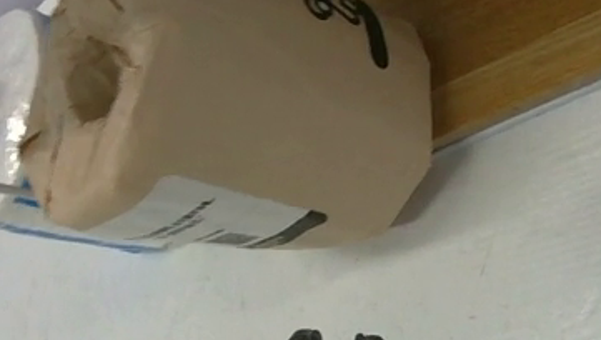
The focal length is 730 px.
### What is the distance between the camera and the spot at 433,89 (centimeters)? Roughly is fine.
That's 28 cm.

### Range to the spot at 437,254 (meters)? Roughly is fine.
Approximately 0.28 m.

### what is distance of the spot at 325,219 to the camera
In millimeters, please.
Roughly 257 mm from the viewpoint.

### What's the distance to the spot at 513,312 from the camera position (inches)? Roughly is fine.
That's 10 in.

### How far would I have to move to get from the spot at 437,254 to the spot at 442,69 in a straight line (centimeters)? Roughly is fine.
About 7 cm, straight-line.

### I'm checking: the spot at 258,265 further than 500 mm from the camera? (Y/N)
N

